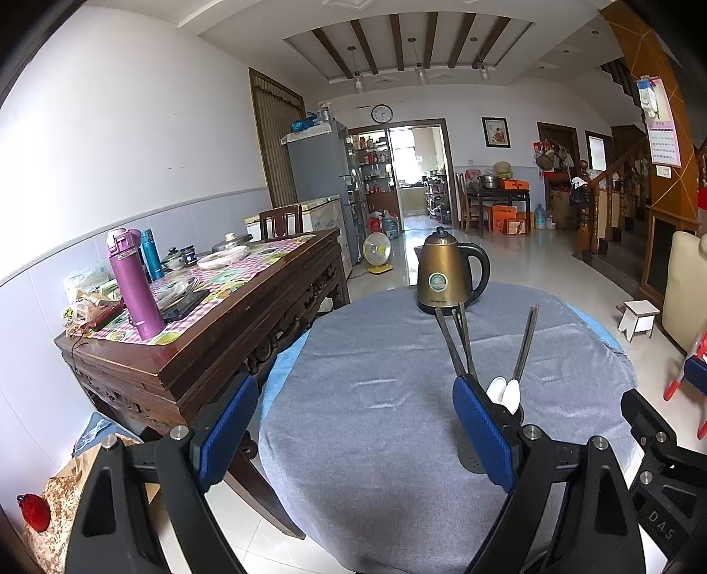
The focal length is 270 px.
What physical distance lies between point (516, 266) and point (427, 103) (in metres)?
3.303

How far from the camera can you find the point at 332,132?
2654 millimetres

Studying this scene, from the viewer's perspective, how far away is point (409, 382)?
0.517 m

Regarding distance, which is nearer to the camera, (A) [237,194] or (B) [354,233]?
(A) [237,194]

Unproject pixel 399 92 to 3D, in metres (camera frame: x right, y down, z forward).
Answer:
(0.807, -3.686, 3.624)

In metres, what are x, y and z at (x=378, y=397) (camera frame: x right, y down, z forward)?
(0.048, 0.179, 0.496)

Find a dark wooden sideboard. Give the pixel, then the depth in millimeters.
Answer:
[248,318], 551 millimeters

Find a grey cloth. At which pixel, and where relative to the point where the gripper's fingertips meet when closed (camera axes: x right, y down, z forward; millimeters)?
(376, 397), offset (45, 144, 364)

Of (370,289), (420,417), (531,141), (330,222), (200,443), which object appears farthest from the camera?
(531,141)

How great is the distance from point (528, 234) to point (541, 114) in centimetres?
250.6

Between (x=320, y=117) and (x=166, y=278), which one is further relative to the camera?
(x=320, y=117)

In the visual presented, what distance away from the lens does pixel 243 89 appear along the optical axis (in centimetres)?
189.0

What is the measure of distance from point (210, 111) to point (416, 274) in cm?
247.9

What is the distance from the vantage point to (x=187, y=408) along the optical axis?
1.167ft

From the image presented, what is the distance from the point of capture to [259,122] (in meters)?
2.244

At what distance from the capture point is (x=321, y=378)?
56.9 centimetres

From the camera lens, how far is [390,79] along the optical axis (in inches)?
125.80

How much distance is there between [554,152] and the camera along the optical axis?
3415mm

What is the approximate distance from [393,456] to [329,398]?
0.608 ft
